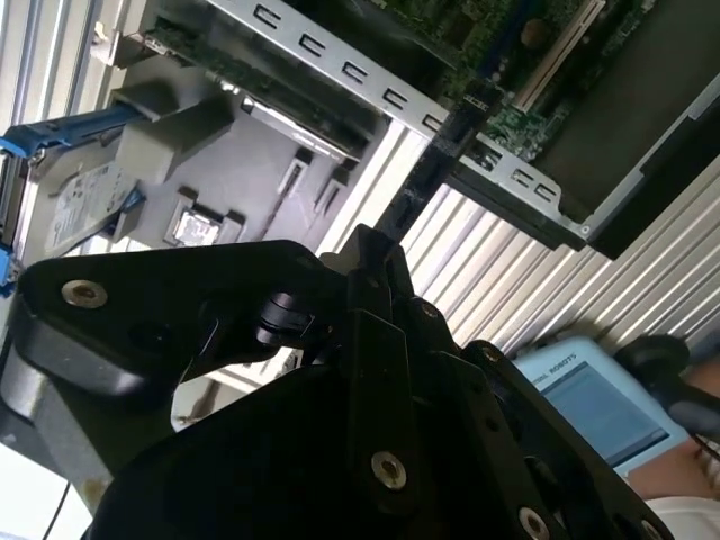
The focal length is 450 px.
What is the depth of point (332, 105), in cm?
36.0
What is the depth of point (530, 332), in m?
0.475
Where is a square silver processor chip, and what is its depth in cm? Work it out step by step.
Pixel: (196, 230)
Edges: (176, 223), (215, 240)
Size in pixels = sqrt((215 - 176)**2 + (240 - 223)**2) = 43 px
Actual size ~ 3.8 cm
Distance = focal length * actual size / size in pixels = 450 * 3.8 / 43 = 39.8 cm
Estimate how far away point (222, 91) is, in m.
0.361
